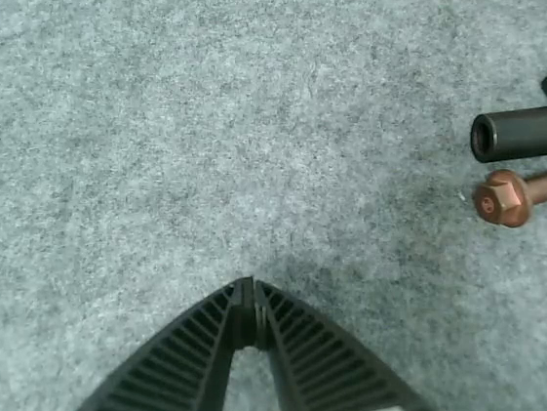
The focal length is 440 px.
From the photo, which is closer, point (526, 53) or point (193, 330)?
point (193, 330)

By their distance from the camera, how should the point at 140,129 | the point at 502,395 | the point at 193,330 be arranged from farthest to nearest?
1. the point at 140,129
2. the point at 502,395
3. the point at 193,330

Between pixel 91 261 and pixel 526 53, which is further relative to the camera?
pixel 526 53

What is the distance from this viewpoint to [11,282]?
15.9cm

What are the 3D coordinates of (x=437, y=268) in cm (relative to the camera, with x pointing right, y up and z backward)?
(5.9, -2.3, -15.7)

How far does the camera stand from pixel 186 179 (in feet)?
0.555

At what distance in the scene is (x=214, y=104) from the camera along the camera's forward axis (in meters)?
0.178

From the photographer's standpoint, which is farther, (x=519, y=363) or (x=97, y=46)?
(x=97, y=46)

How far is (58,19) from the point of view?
19.2cm

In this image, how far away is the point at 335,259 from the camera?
6.25 inches

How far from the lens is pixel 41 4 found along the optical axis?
19.5 cm

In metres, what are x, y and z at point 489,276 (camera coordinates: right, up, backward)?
(0.077, -0.025, -0.156)

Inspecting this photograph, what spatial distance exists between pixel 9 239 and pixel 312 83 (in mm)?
130

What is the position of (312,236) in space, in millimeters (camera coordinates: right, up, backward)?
(14, -12, -161)

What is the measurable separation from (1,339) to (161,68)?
117 millimetres

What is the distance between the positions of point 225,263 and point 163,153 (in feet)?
0.165

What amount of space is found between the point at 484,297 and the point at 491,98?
8.0 cm

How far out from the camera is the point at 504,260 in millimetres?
157

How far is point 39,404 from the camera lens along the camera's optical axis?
14.6cm

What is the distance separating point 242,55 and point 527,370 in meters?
0.159

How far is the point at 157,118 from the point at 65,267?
0.066 metres

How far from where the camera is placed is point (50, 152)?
174 mm

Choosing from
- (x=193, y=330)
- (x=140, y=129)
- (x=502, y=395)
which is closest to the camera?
(x=193, y=330)
